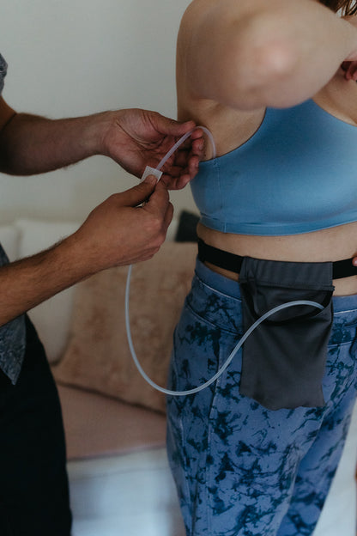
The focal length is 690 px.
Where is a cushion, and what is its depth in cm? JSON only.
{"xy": [108, 326], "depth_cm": 180.4}
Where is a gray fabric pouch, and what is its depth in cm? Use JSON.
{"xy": [286, 332], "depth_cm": 102.2}
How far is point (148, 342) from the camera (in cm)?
173.7
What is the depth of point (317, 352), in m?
1.013
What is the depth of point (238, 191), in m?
0.996
